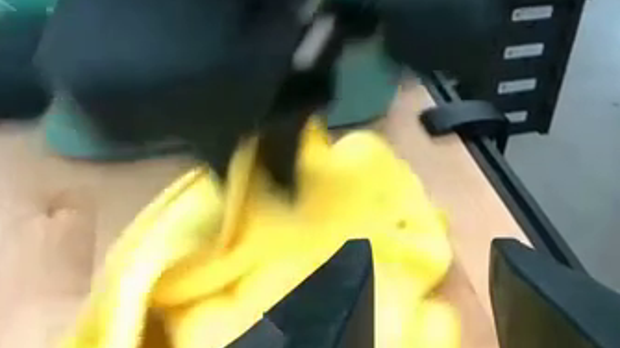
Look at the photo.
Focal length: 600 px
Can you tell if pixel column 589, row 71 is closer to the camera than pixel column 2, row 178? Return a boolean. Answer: false
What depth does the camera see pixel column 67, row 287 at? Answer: about 31.9cm
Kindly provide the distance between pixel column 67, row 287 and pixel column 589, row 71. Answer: about 202.3cm
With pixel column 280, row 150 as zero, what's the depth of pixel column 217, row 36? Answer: about -7.6cm
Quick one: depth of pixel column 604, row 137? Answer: about 167.6cm
